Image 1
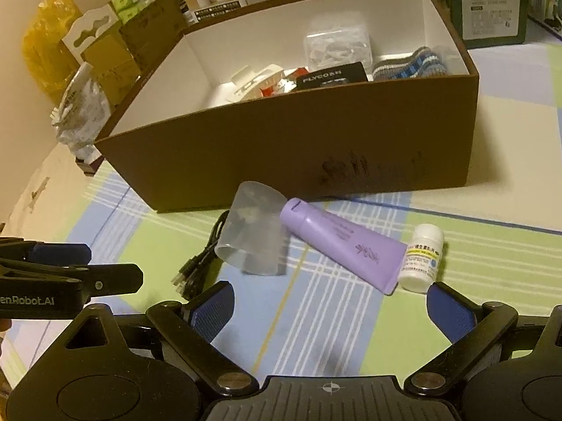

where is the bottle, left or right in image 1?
right
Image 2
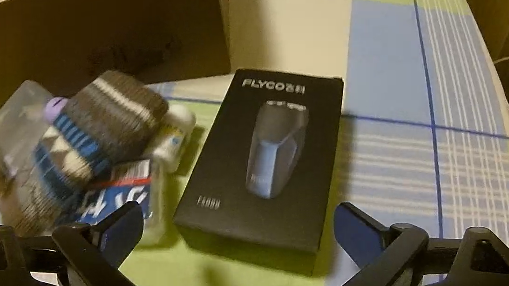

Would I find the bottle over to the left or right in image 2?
left
